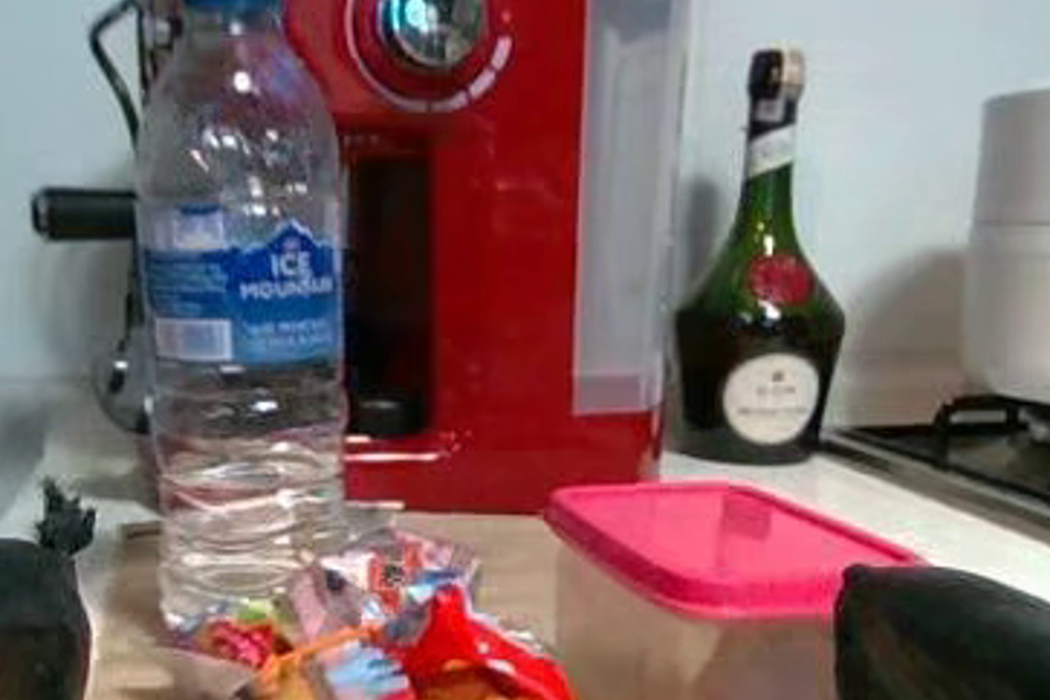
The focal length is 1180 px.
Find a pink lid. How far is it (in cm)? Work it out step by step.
Position in the image: (724, 545)
Edge pixels: (579, 549), (906, 549)
Size in the image = 906 - 579 = 327 px
Real size ~ 7.4 cm
Distance = focal length * real size / size in the image = 1180 * 7.4 / 327 = 26.7 cm
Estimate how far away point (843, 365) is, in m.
0.809
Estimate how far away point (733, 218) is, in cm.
77.5
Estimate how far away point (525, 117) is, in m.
0.527
